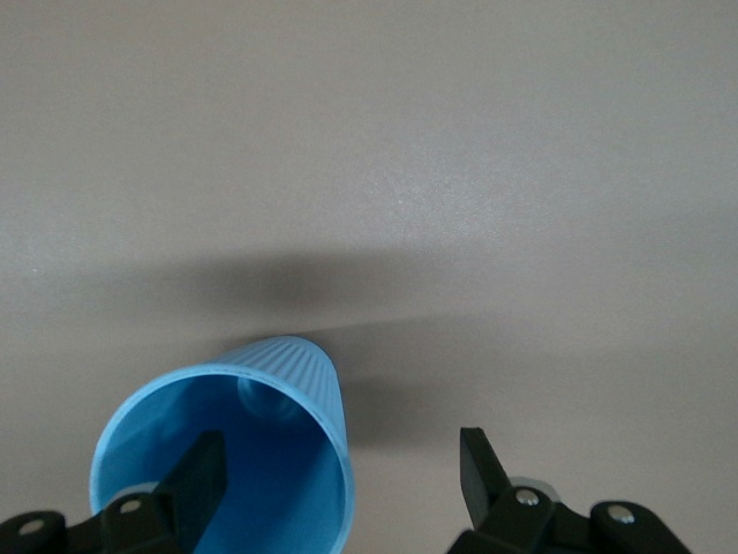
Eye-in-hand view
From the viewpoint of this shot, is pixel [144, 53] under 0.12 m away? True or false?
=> false
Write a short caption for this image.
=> Robot gripper at a blue plastic cup
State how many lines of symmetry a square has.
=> A square has four lines of symmetry.
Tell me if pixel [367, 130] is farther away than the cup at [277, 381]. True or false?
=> true
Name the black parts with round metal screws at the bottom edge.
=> Gripper fingers
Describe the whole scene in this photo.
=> A blue, ridged plastic cup lies on its side on a plain, light grey-beige surface, with its open end facing the camera. Two black gripper fingers with metal screws reach in from the bottom edge, the left one overlapping the cup's opening. Soft shadows fall across the surface behind the cup.
